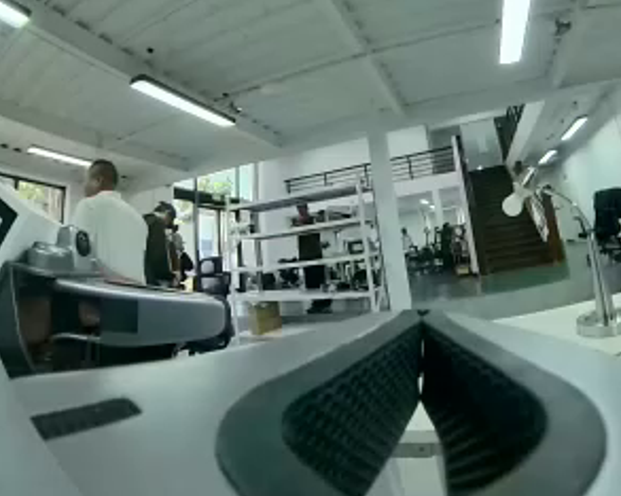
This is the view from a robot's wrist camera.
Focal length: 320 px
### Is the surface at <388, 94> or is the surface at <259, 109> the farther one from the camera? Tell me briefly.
the surface at <259, 109>

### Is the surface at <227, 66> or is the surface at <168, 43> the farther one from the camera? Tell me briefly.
the surface at <227, 66>

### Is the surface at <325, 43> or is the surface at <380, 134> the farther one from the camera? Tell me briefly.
the surface at <380, 134>

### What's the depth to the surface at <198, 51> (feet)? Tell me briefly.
Its depth is about 8.7 feet.

